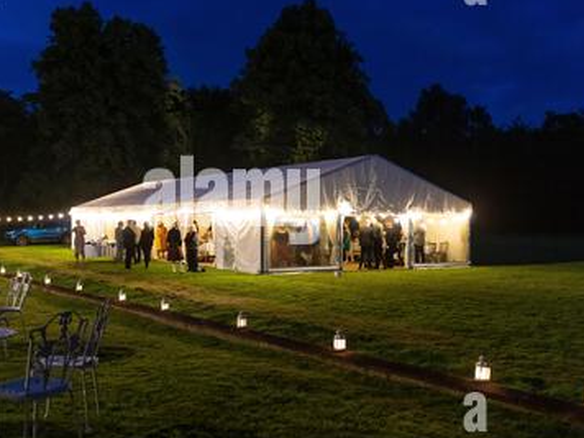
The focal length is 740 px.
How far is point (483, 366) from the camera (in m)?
7.172
